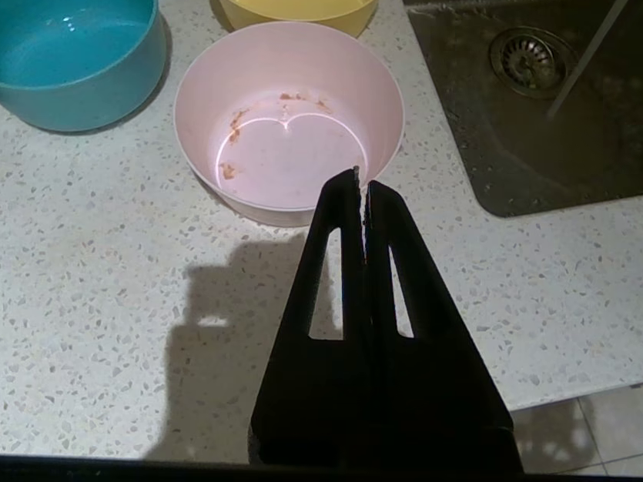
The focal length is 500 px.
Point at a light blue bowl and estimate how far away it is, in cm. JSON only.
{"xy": [55, 38], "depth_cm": 33.1}
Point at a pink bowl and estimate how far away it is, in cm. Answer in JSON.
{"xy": [288, 107], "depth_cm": 31.7}
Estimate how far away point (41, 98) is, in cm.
25.9
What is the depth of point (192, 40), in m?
0.340
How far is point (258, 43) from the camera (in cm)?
29.1
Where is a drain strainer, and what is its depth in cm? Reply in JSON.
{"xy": [531, 55], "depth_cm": 65.7}
